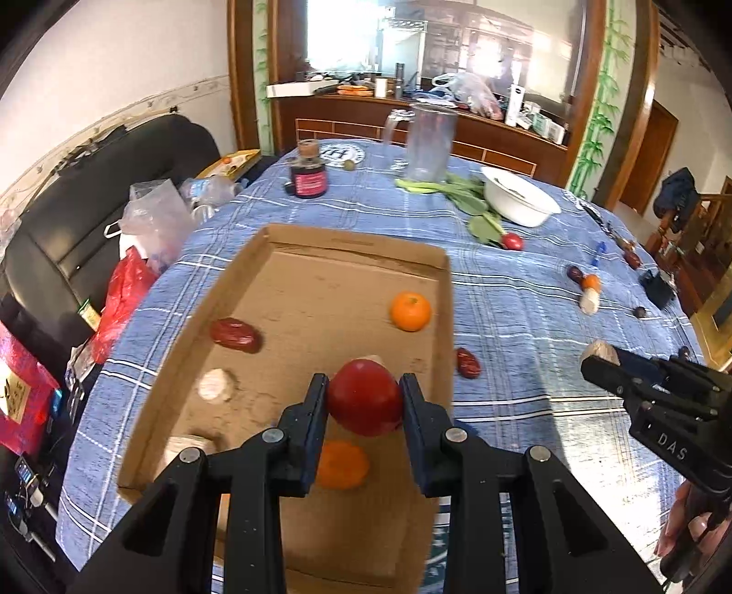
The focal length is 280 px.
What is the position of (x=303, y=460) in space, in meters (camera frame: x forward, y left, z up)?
(0.068, 0.017, -0.042)

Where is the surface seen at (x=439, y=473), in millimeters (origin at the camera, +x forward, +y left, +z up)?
(63, -20, -44)

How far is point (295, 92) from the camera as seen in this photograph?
84.6 cm

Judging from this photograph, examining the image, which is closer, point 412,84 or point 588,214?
point 588,214

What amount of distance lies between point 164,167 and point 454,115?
1049mm

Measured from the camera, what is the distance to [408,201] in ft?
1.366

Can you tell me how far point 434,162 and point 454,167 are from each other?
0.465 feet

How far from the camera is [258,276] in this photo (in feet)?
0.950

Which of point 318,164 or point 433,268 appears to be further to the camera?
point 318,164

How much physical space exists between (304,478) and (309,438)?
1.4 centimetres

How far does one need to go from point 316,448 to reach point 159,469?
0.596 feet

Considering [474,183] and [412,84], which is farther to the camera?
[412,84]

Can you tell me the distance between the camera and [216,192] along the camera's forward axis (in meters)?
0.797

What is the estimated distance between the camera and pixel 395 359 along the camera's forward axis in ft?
0.758

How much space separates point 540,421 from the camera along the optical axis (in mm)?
194

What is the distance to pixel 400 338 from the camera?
245 millimetres

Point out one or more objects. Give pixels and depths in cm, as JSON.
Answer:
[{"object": "red round fruit", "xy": [365, 396], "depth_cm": 9.9}, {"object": "blue checked tablecloth", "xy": [526, 329], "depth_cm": 26.0}, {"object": "tan chunk", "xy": [600, 353], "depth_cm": 14.2}, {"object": "orange mandarin", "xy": [411, 312], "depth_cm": 23.5}, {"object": "red date", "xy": [234, 335], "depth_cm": 21.1}, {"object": "cardboard tray", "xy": [352, 256], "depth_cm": 30.1}]

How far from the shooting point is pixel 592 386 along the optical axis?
0.706 ft
